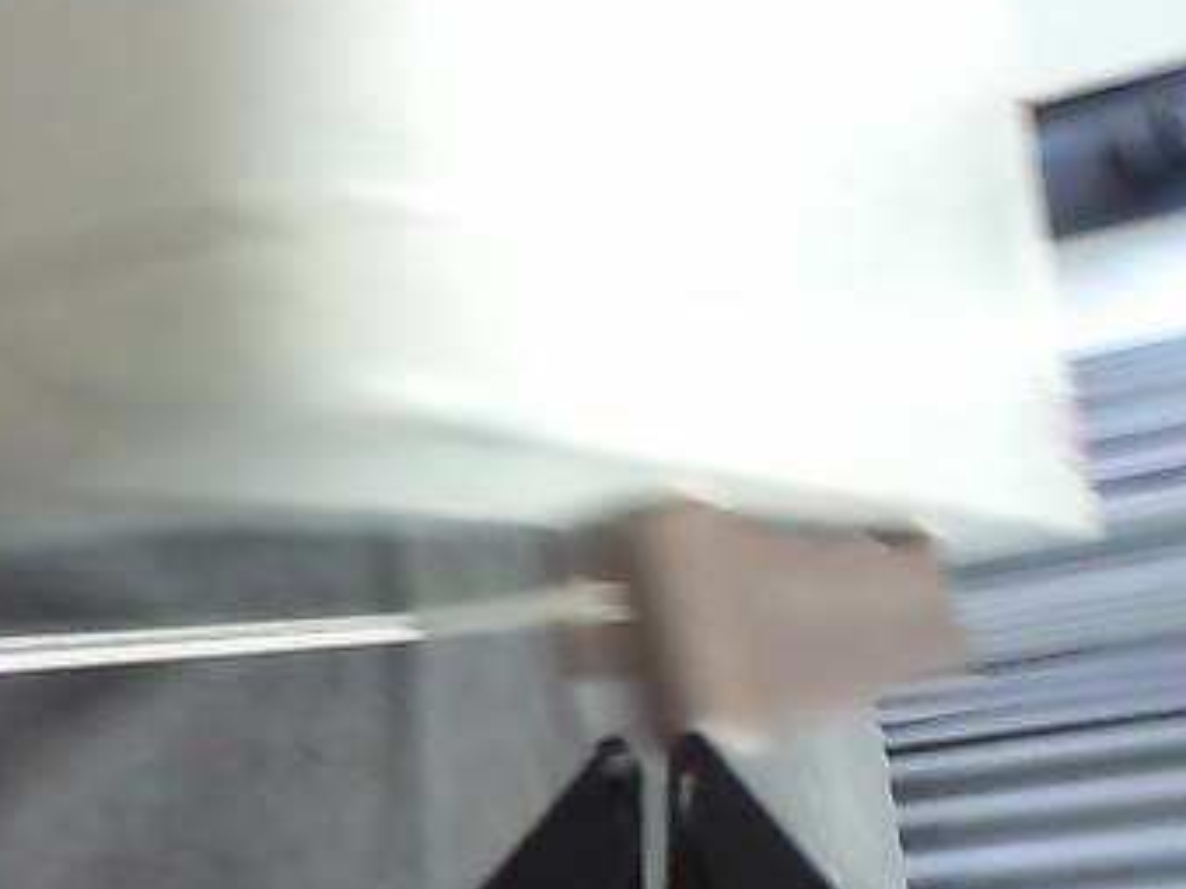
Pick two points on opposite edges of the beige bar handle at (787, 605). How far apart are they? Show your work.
Actual size ≈ 2.5 cm
Edges: (769, 518), (811, 720)
Size in the image = √((811 − 769)² + (720 − 518)²) = 206 px
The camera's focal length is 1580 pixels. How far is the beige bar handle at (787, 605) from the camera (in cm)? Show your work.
Depth = focal length × actual size / size in the image = 1580 × 2.5 / 206 = 19.2 cm
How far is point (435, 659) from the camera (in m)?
0.503
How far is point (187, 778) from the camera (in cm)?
38.2
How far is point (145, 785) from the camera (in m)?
0.367
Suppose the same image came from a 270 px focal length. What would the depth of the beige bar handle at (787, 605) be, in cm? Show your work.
Depth = focal length × actual size / size in the image = 270 × 2.5 / 206 = 3.3 cm
